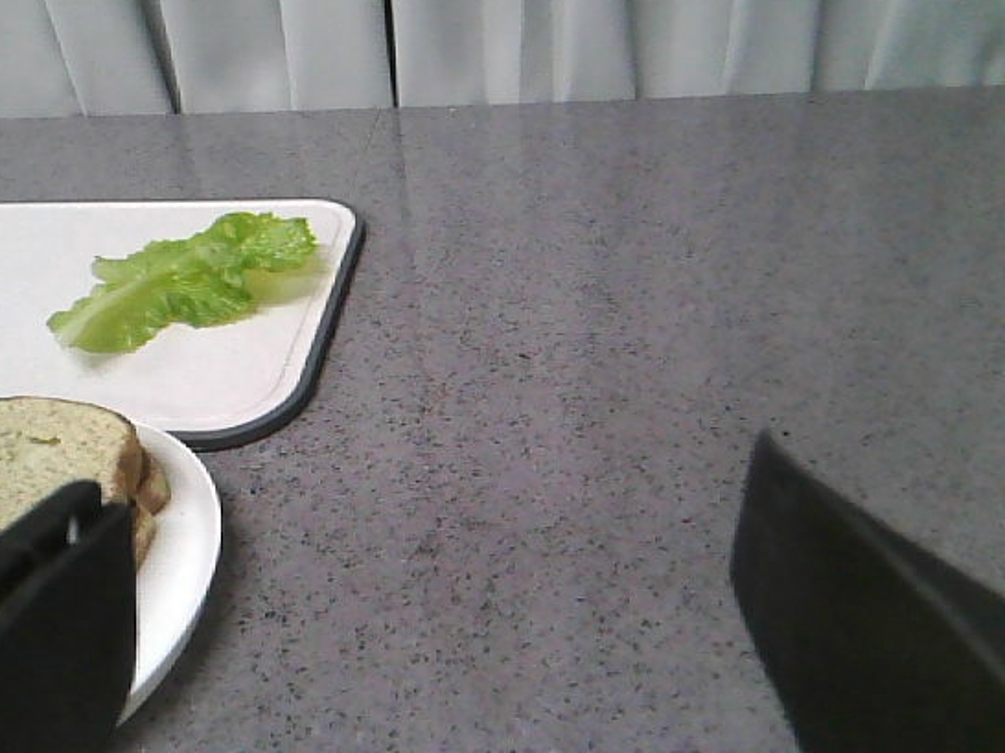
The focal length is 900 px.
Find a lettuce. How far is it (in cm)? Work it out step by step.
Pixel: (186, 284)
Opposite edges: (50, 329), (315, 239)
Size in the image = √((315 - 50)² + (329 - 239)²) = 280 px
Actual size ≈ 15.1 cm
Distance from the camera = focal length × actual size / size in the image = 900 × 15.1 / 280 = 48.5 cm
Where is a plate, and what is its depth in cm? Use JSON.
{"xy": [179, 560], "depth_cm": 35.2}
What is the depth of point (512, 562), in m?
0.35
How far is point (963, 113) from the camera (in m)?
0.69
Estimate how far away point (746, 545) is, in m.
0.11
